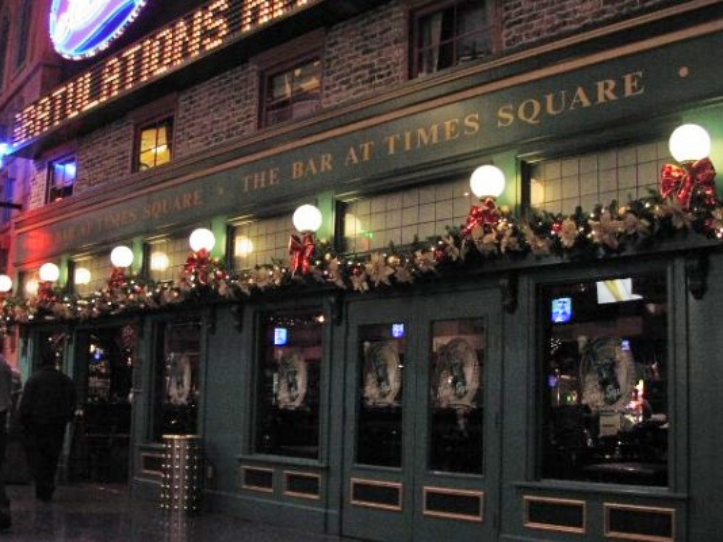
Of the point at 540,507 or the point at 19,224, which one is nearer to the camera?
the point at 540,507

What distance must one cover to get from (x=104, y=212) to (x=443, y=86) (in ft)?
23.3

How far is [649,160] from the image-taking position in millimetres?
7586

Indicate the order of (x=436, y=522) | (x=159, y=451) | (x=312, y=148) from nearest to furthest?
(x=436, y=522), (x=312, y=148), (x=159, y=451)

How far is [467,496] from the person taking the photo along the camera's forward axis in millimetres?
8434

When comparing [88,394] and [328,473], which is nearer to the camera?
[328,473]

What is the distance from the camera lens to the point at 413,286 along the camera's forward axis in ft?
30.2

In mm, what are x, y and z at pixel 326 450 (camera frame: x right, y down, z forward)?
(-356, 1851, 9905)

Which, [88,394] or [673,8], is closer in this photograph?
[673,8]

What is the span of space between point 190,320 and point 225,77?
10.4ft

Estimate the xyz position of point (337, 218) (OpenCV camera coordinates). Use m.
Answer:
(-0.25, -0.56, 10.26)

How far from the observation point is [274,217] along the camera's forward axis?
11229 mm

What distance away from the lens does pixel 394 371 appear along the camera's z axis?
942 cm

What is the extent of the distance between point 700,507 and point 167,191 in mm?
8406

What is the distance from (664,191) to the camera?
6.89m

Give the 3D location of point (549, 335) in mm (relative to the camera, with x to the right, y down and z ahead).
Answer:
(1600, 549, 8155)

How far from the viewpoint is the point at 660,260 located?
285 inches

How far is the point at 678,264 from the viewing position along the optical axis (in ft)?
23.3

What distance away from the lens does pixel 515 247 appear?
26.1ft

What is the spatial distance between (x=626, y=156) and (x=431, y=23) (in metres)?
3.00

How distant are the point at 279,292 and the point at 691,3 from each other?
5302 mm

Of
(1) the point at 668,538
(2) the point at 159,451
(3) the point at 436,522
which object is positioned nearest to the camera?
(1) the point at 668,538

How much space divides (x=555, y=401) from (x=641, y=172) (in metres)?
2.03
